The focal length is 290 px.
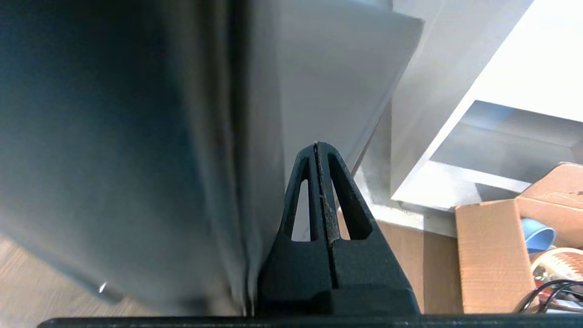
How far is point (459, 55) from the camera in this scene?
1.889ft

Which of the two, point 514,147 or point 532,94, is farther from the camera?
point 514,147

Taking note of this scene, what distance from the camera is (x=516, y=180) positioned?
0.84 metres

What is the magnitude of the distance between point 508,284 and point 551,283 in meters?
0.08

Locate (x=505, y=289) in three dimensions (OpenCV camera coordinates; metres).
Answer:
(0.409, 0.239, 0.562)

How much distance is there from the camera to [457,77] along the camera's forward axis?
22.38 inches

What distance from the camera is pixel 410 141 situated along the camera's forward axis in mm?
785

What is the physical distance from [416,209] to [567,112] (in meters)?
0.44

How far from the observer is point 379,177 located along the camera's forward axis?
924 mm

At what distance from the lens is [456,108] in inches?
21.57

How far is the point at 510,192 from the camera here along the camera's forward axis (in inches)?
31.72

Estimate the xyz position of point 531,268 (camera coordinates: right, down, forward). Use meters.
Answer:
(0.489, 0.212, 0.597)

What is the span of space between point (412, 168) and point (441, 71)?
0.769ft

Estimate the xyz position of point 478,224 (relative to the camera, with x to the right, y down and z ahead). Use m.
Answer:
(0.431, 0.139, 0.680)

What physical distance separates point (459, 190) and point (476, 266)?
0.745 ft

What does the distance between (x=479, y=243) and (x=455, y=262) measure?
0.15 metres

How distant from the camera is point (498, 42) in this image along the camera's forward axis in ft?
1.46

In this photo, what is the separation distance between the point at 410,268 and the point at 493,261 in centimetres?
20.1

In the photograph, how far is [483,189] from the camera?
80.8cm

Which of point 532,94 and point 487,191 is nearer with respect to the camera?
point 532,94
